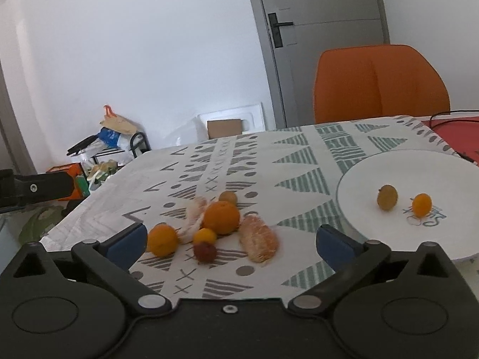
In the real world, how wide is the big orange? Roughly is fine.
about 4 cm
depth check: the worktop vs the small yellow fruit, which is farther
the worktop
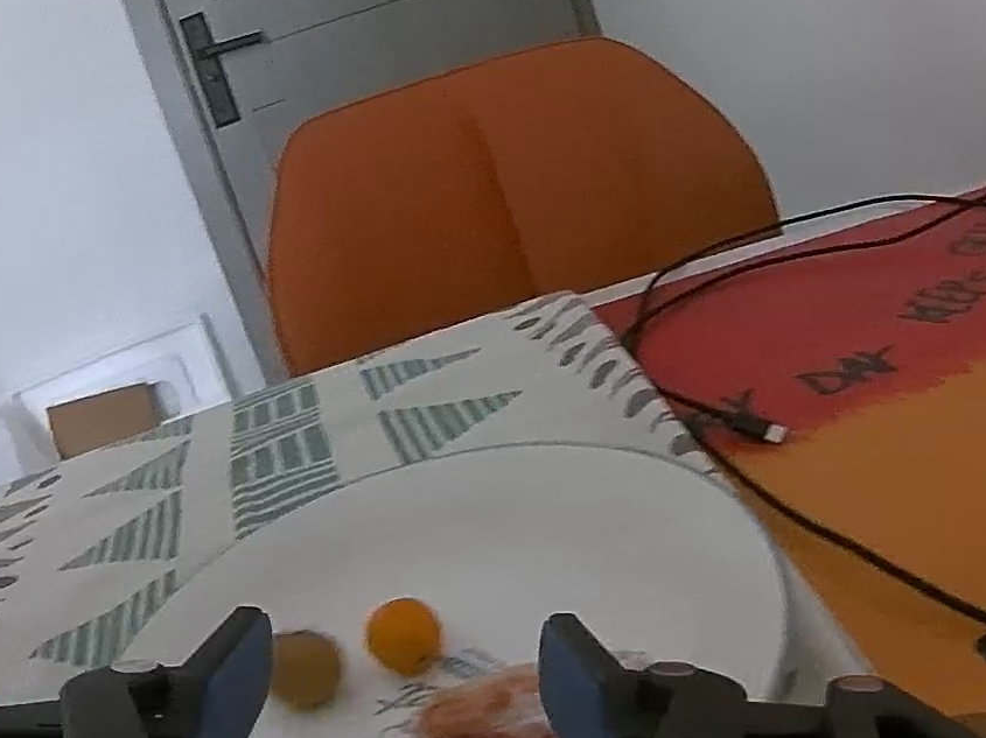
In the real world, how wide is the small orange fruit? Roughly is fine.
about 3 cm
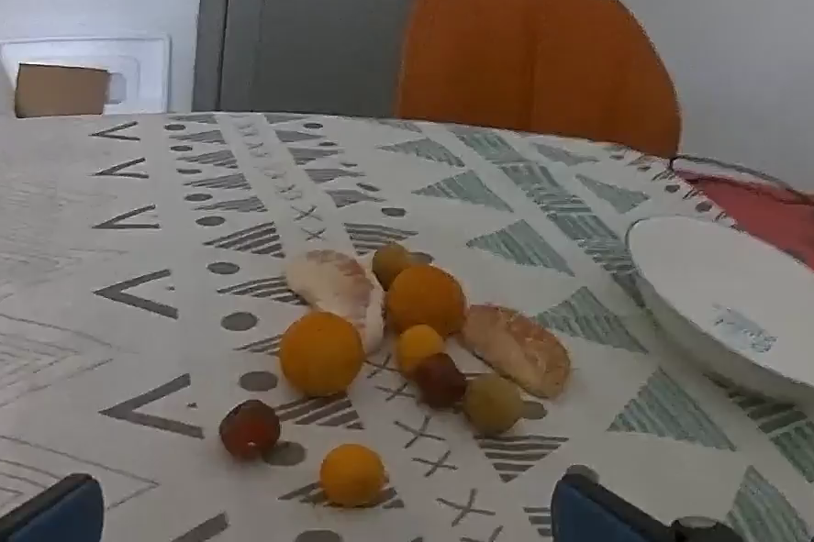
In the real world, how wide is the dark red fruit? Roughly is fine.
about 3 cm
